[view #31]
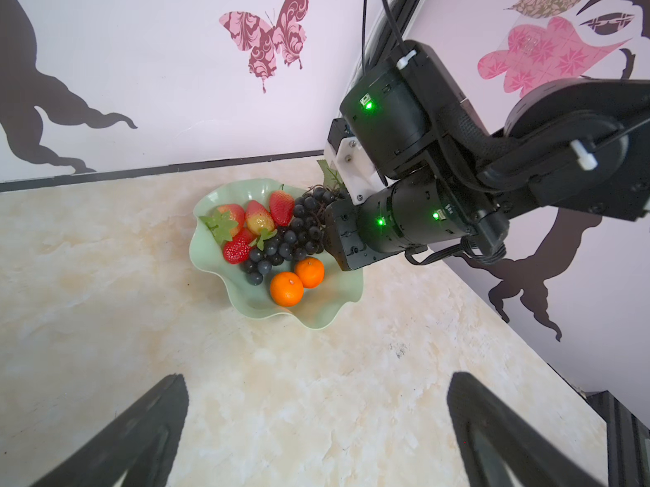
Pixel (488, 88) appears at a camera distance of 52.2 cm.
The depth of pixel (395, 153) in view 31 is 19.2 cm.
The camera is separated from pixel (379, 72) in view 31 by 17.7 cm.
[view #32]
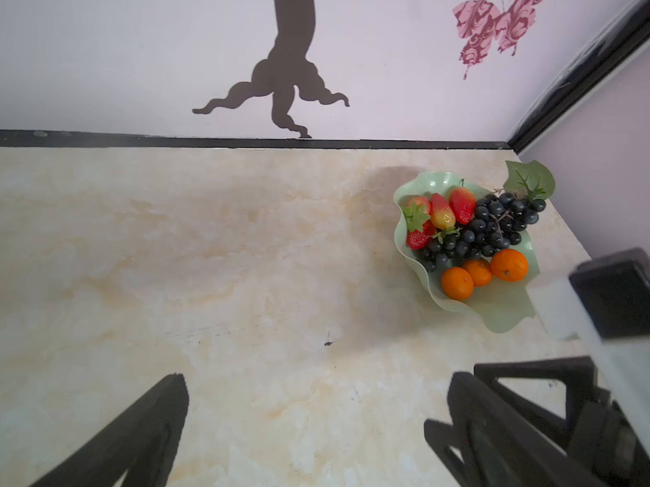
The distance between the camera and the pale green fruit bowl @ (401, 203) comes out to 39.0 cm.
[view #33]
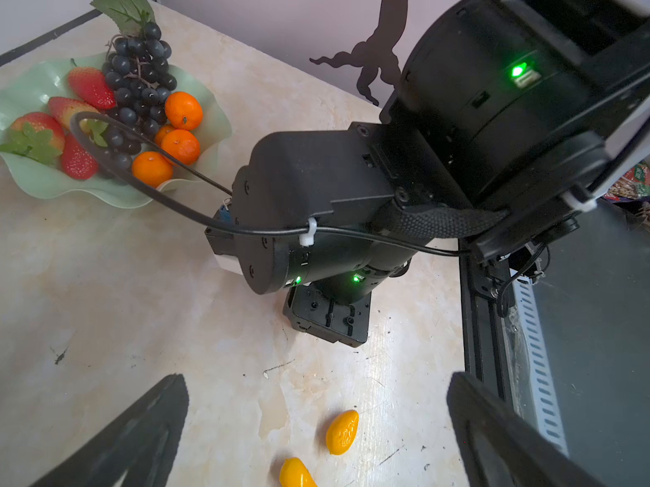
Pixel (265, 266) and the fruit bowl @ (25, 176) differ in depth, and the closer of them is pixel (265, 266).
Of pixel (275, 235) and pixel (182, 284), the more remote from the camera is pixel (182, 284).
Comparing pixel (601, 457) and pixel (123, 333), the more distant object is pixel (601, 457).
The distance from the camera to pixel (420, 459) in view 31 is 31.7 cm.
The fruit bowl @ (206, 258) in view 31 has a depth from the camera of 30.4 cm.
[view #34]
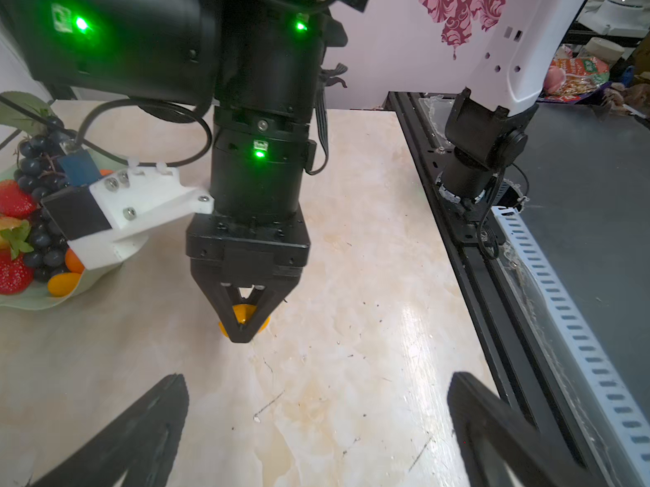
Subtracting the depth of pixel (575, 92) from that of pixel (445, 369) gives -35.4 cm.
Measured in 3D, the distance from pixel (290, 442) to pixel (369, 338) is 11.8 cm.
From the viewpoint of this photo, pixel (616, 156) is 53.3 cm away.
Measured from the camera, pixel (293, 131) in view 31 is 63.7 cm away.
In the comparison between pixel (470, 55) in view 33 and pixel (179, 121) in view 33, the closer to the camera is pixel (470, 55) in view 33.
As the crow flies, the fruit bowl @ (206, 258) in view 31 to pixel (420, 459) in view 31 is 31.3 cm.
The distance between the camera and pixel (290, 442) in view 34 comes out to 24.7 cm.
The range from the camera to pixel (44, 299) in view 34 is 27.6 cm.
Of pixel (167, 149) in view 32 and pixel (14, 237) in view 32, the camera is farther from pixel (167, 149) in view 32.
